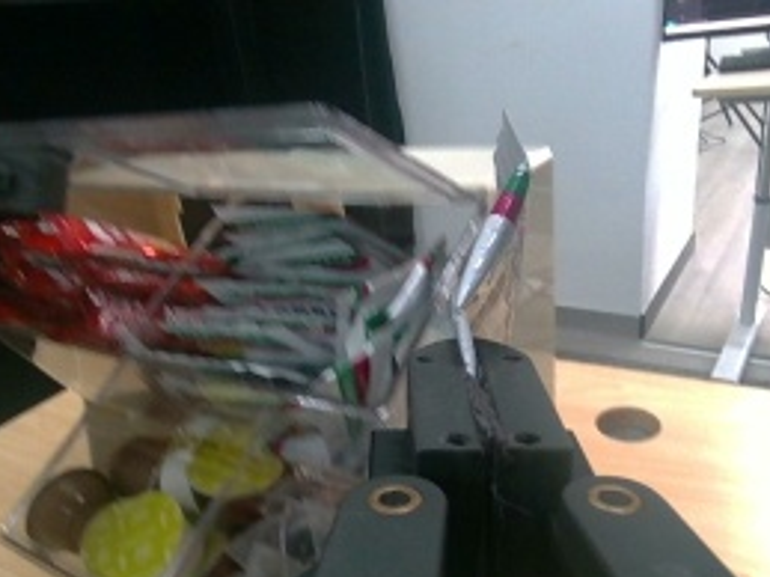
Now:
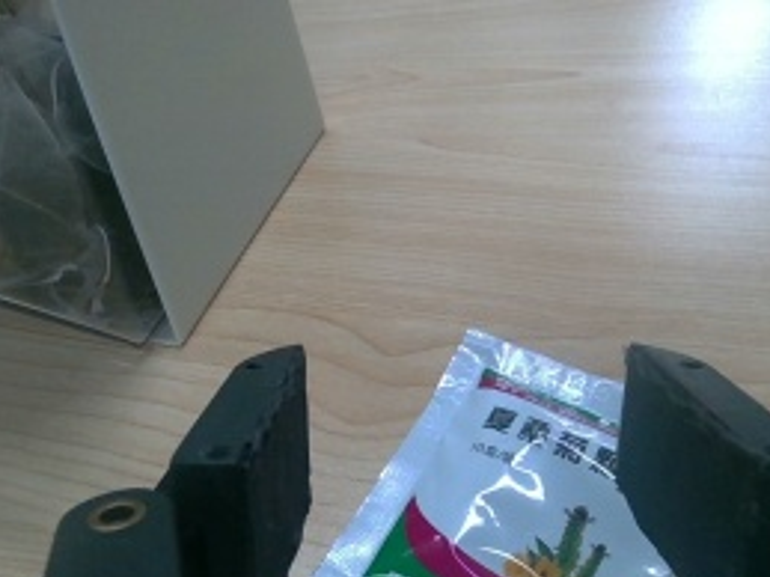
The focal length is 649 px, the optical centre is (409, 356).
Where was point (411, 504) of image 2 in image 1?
out of view
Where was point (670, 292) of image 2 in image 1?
out of view
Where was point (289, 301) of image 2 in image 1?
out of view
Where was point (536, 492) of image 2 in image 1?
out of view
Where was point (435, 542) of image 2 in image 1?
out of view
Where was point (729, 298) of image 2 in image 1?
out of view
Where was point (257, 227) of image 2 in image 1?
out of view
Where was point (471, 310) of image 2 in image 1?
out of view
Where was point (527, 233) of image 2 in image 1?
out of view
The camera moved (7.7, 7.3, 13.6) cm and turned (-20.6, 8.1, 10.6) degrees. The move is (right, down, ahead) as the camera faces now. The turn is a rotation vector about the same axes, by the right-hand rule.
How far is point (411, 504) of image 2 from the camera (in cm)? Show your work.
In image 1: out of view, so can't triangulate
Estimated depth ≈ 15.1 cm
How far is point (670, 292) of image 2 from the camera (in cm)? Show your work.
In image 1: out of view, so can't triangulate
Estimated depth ≈ 18.9 cm
